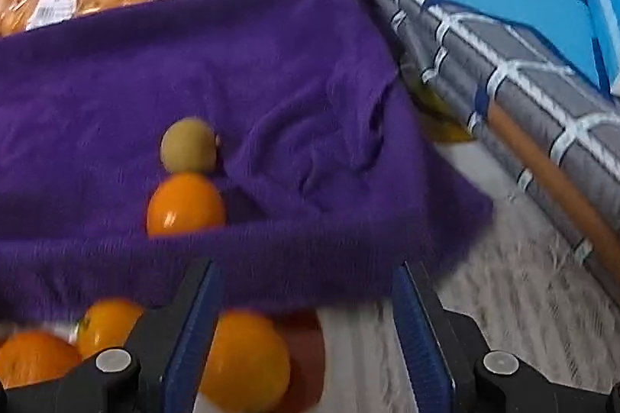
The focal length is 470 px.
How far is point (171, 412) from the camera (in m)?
0.070
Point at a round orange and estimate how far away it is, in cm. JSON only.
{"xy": [183, 204], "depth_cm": 17.6}
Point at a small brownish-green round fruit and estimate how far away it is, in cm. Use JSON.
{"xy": [188, 145], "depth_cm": 20.9}
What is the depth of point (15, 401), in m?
0.063
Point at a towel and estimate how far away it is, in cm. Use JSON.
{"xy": [56, 117], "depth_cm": 27.1}
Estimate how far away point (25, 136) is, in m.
0.260
